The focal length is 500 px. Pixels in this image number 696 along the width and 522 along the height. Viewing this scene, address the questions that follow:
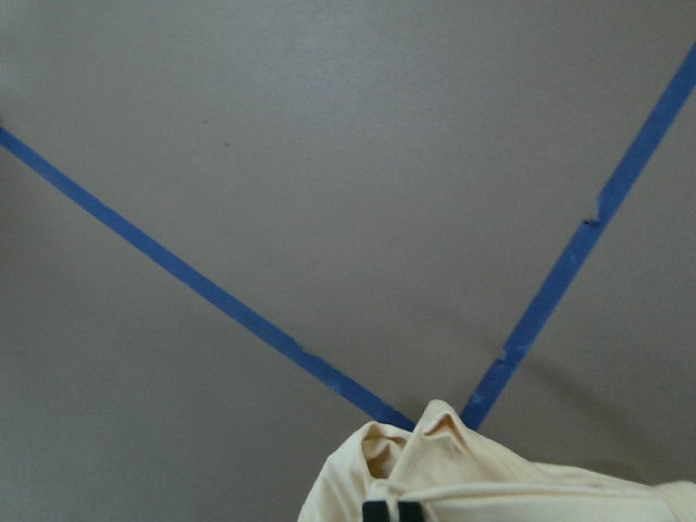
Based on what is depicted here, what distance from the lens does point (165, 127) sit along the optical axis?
29.9cm

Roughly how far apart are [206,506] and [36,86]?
286 mm

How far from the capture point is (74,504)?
0.290 metres

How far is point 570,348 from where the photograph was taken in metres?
0.223

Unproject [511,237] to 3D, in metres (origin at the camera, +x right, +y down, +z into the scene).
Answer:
(0.076, -0.010, 0.234)

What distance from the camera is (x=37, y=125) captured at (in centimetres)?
32.8

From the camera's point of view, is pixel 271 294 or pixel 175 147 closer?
pixel 271 294

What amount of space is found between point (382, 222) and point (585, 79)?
0.115m

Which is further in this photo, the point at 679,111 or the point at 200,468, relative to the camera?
the point at 200,468

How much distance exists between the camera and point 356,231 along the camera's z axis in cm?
25.8

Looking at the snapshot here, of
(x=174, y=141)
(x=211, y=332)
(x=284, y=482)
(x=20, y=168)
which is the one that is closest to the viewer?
(x=284, y=482)

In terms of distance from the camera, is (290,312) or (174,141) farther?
(174,141)

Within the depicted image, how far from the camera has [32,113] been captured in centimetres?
33.0

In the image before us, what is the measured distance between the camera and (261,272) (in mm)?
271

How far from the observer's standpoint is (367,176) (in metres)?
0.259

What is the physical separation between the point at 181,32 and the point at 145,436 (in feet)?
0.780

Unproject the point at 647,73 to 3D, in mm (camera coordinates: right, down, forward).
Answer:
(134, -84, 225)

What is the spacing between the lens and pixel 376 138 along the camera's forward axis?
10.21 inches

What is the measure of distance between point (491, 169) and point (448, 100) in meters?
0.041

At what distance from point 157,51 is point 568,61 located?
0.766 feet

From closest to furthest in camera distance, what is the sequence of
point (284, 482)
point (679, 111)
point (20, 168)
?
point (679, 111) < point (284, 482) < point (20, 168)

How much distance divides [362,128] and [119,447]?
0.735 feet

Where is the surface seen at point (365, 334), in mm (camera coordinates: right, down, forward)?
(8, 37, 250)
